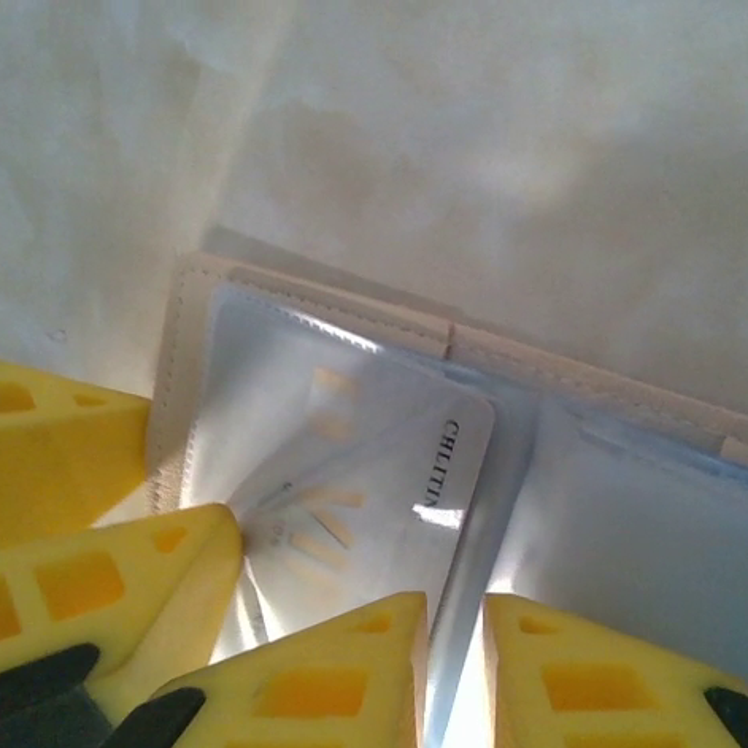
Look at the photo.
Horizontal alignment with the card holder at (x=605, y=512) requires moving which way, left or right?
right
